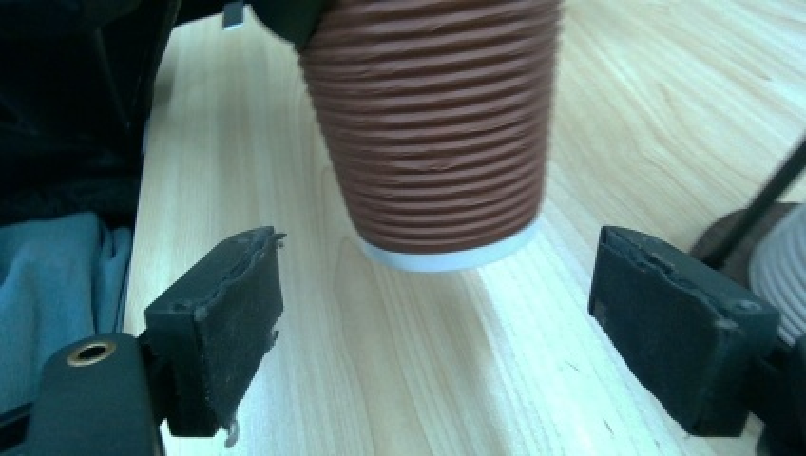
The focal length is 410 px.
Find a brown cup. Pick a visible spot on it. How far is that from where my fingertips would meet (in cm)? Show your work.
Where the fingertips would meet: at (434, 251), depth ≈ 11.2 cm
Brown cup: at (428, 71), depth ≈ 8.7 cm
Ahead = object depth − fingertip depth = 8.7 − 11.2 = -2.5 cm
Right of the fingertips ≈ -0.3 cm
Down from the fingertips ≈ -4.0 cm
Total distance = √(ahead² + right² + down²) = √((-2.5)² + (-0.3)² + (-4.0)²) = 4.7 cm
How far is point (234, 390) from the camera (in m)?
0.073
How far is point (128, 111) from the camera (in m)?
0.335
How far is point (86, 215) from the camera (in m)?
0.296
